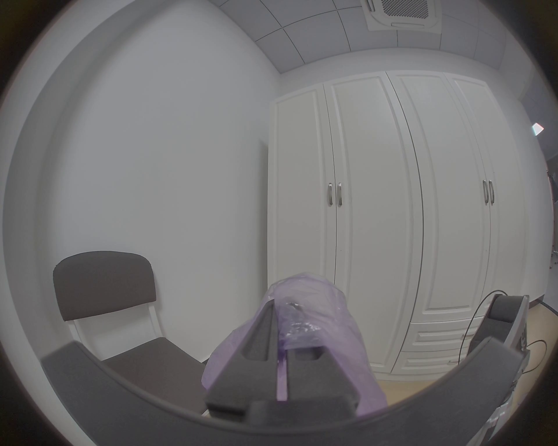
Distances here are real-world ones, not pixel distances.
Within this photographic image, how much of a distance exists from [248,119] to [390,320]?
1523 millimetres

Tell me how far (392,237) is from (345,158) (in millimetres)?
430

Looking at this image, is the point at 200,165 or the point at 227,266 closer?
the point at 200,165

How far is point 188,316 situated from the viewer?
0.62m

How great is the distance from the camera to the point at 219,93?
73.7 cm

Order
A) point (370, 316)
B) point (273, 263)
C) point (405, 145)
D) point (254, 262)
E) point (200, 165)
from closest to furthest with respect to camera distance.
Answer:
point (405, 145) → point (370, 316) → point (200, 165) → point (273, 263) → point (254, 262)

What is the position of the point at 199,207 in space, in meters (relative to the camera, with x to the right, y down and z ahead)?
(-0.404, -0.086, 0.712)

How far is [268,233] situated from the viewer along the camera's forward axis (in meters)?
0.87

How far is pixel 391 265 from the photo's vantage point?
558 millimetres

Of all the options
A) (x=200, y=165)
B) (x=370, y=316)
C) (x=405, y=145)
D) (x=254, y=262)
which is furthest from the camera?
(x=254, y=262)

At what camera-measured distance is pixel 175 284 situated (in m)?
0.58

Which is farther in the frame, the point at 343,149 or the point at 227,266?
the point at 227,266

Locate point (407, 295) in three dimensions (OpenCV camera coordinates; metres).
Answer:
(0.580, 0.321, 0.507)

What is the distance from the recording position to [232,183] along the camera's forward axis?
0.91 m

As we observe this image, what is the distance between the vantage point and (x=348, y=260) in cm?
65.6

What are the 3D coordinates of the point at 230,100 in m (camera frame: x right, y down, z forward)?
(-0.334, -0.858, 0.829)

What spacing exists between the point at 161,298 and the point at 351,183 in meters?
1.02

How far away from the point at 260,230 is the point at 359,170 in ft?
2.66

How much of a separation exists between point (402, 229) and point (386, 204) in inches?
5.19

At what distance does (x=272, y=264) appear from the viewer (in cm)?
86.8

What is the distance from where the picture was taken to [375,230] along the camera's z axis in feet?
1.96

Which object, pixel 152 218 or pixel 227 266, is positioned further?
pixel 227 266

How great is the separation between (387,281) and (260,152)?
122.9 cm
